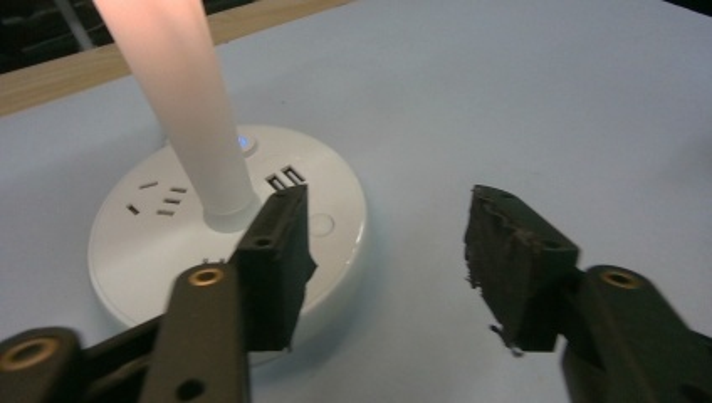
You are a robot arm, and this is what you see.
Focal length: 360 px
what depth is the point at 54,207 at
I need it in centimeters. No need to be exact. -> 19 cm.
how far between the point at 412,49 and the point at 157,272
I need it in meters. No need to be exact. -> 0.26 m.
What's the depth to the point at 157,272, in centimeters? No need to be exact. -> 14 cm.
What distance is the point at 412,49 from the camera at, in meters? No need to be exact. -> 0.30 m.
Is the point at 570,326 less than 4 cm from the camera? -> No.
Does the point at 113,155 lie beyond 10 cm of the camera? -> Yes.
